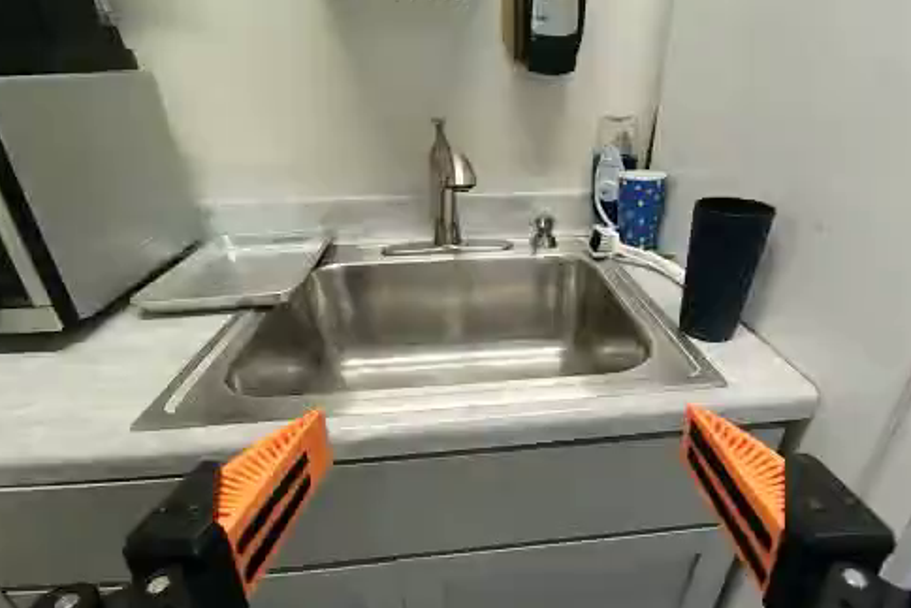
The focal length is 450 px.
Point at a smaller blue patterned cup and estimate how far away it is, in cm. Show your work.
Location: (640, 202)
Endpoints: (619, 207), (664, 211)
Size in pixels = sqrt((664 - 619)^2 + (211 - 207)^2) = 45 px
Physical size: about 8.3 cm
Distance from the camera = focal length * physical size / size in pixels = 450 * 8.3 / 45 = 83.0 cm
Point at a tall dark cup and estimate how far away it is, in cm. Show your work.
Location: (729, 268)
Endpoints: (715, 341), (736, 198)
Size in pixels = sqrt((736 - 715)^2 + (341 - 198)^2) = 145 px
Physical size: about 18.3 cm
Distance from the camera = focal length * physical size / size in pixels = 450 * 18.3 / 145 = 56.8 cm
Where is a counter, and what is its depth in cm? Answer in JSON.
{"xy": [53, 411], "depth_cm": 47.6}
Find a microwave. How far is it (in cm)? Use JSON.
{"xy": [87, 176], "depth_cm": 60.7}
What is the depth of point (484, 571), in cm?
56.9
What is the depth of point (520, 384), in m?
0.510
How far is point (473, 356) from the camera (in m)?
0.911
